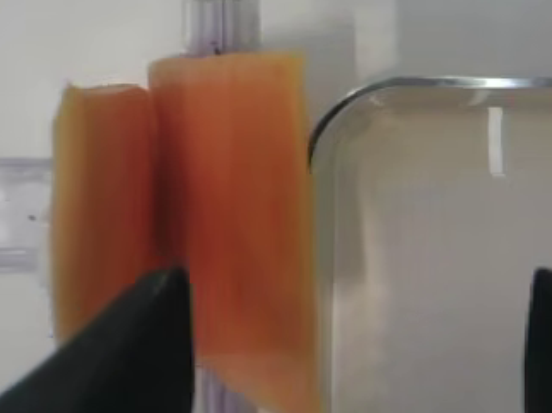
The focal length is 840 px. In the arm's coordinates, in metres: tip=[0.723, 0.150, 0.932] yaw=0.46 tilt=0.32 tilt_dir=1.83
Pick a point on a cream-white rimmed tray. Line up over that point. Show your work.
Cream-white rimmed tray: pixel (369, 99)
Spot straight below the gripper: (326, 174)
Error right in the picture ≈ 0.015 m
Error up in the picture ≈ 0.023 m
Picture right, in the arm's axes = (cos(yaw), sin(yaw)) = (cos(0.46), sin(0.46)) = (0.896, 0.444)
Picture up, in the arm's axes = (-sin(yaw), cos(yaw)) = (-0.444, 0.896)
Move = error right × picture right + error up × picture up = 0.015 × (0.896, 0.444) + 0.023 × (-0.444, 0.896) = (0.003, 0.027) m
Target = tip + move = (0.723, 0.150) + (0.003, 0.027) = (0.726, 0.177) m
Length of the move = √(0.003² + 0.027²) = 0.027 m
Lined up to begin with (within 0.02 m)? 0.027 ≥ 0.02, so no
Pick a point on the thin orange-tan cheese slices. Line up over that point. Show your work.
Thin orange-tan cheese slices: pixel (187, 224)
Spot straight below the gripper: (326, 174)
Error right in the picture ≈ -0.037 m
Error up in the picture ≈ -0.007 m
Picture right, in the arm's axes = (cos(yaw), sin(yaw)) = (cos(0.46), sin(0.46)) = (0.896, 0.444)
Picture up, in the arm's axes = (-sin(yaw), cos(yaw)) = (-0.444, 0.896)
Move = error right × picture right + error up × picture up = -0.037 × (0.896, 0.444) + (-0.007) × (-0.444, 0.896) = (-0.030, -0.023) m
Target = tip + move = (0.723, 0.150) + (-0.030, -0.023) = (0.693, 0.127) m
Length of the move = √((-0.030)² + (-0.023)²) = 0.038 m
Lined up to begin with (within 0.02 m)? 0.038 ≥ 0.02, so no
